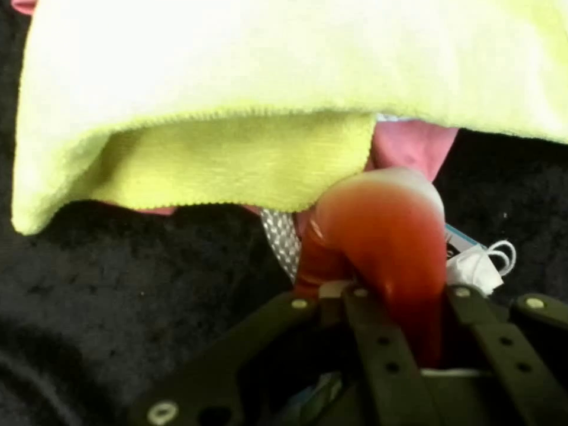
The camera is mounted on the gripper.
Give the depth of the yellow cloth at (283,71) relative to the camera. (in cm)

14.2 cm

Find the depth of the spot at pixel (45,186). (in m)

0.154 m

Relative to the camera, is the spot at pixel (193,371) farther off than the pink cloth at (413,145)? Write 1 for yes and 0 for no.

0

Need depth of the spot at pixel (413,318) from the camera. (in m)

0.127 m

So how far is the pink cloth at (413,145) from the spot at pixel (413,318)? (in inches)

3.1 in

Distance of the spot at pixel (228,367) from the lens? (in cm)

9.5 cm

